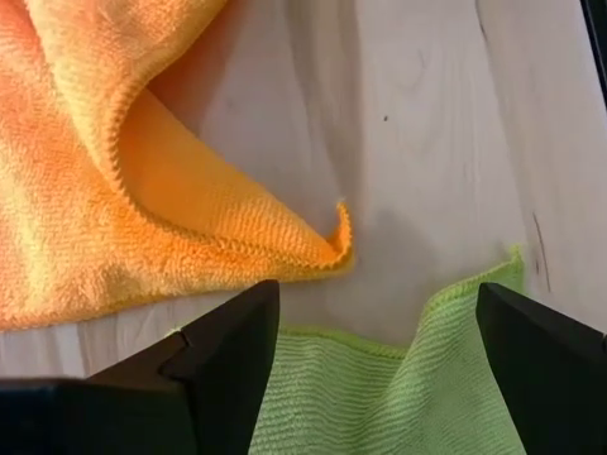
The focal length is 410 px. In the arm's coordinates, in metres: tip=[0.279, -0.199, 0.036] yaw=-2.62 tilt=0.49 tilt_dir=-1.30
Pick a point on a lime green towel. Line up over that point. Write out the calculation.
Lime green towel: pixel (372, 392)
Going straight down, the gripper lands at: (357, 296)
Error right in the picture ≈ 0.004 m
Error up in the picture ≈ -0.035 m
Picture right, in the arm's axes = (cos(yaw), sin(yaw)) = (cos(-2.62), sin(-2.62)) = (-0.867, -0.498)
Picture up, in the arm's axes = (-sin(yaw), cos(yaw)) = (0.498, -0.867)
Move = error right × picture right + error up × picture up = 0.004 × (-0.867, -0.498) + (-0.035) × (0.498, -0.867) = (-0.021, 0.028) m
Goal = tip + move = (0.279, -0.199) + (-0.021, 0.028) = (0.258, -0.171) m
Length of the move = √((-0.021)² + 0.028²) = 0.035 m
Lined up to begin with (within 0.02 m)? 0.035 ≥ 0.02, so no
